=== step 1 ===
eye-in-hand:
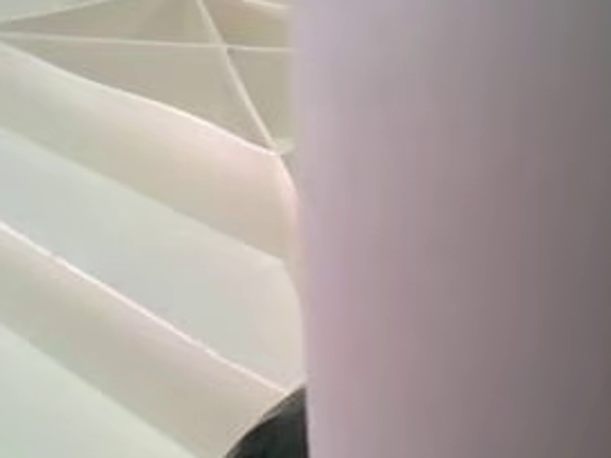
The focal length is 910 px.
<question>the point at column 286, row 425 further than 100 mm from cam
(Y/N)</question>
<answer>N.</answer>
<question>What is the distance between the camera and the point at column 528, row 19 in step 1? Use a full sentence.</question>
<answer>The point at column 528, row 19 in step 1 is at a depth of 46 mm.</answer>
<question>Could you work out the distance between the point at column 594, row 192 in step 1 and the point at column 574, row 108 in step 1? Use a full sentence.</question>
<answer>Going straight from the point at column 594, row 192 in step 1 to the point at column 574, row 108 in step 1 covers 4 mm.</answer>
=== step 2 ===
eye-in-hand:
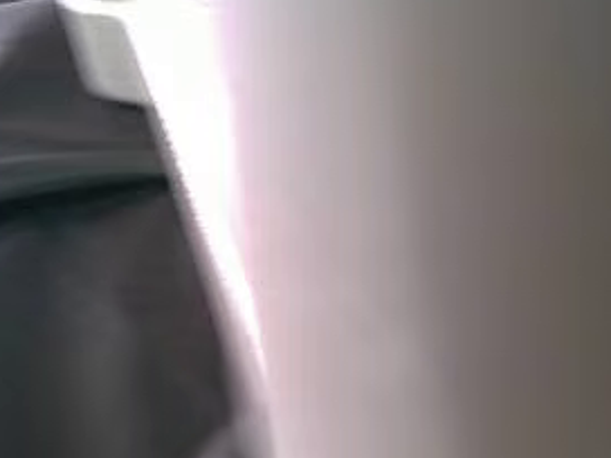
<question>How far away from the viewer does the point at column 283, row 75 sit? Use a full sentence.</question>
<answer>The point at column 283, row 75 is at a depth of 52 mm.</answer>
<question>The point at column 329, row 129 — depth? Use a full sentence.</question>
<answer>The range from the camera to the point at column 329, row 129 is 52 mm.</answer>
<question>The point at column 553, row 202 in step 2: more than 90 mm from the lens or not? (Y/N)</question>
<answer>N.</answer>
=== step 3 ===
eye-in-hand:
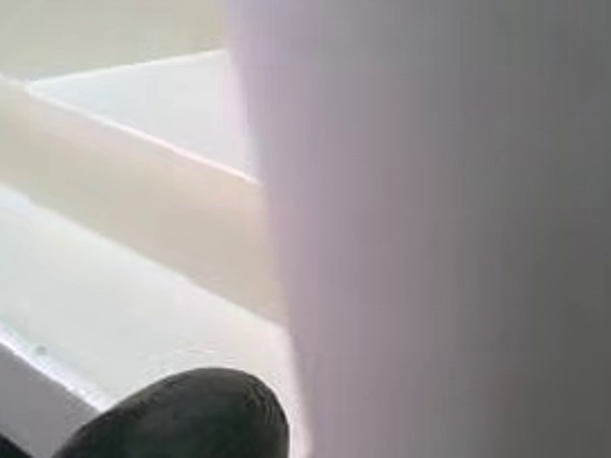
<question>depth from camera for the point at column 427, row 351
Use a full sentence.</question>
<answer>Seen from the camera, the point at column 427, row 351 lies at a depth of 62 mm.</answer>
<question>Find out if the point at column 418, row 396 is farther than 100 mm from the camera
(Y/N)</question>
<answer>N.</answer>
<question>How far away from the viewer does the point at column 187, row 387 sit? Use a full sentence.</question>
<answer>The range from the camera to the point at column 187, row 387 is 81 mm.</answer>
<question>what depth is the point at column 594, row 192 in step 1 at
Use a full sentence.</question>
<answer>The estimated depth of the point at column 594, row 192 in step 1 from the camera is 46 mm.</answer>
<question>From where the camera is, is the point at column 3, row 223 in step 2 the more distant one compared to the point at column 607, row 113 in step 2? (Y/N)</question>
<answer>Y.</answer>
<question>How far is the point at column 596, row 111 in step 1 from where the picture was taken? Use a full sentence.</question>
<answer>Looking through the camera, the point at column 596, row 111 in step 1 is about 45 mm away.</answer>
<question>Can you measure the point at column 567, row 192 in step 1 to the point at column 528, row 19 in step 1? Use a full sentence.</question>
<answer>The point at column 567, row 192 in step 1 and the point at column 528, row 19 in step 1 are 9 mm apart.</answer>
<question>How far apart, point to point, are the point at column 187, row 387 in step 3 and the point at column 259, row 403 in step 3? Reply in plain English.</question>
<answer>Straight-line distance, the point at column 187, row 387 in step 3 to the point at column 259, row 403 in step 3: 6 mm.</answer>
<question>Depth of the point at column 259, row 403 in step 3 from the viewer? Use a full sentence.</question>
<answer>The camera is separated from the point at column 259, row 403 in step 3 by 82 mm.</answer>
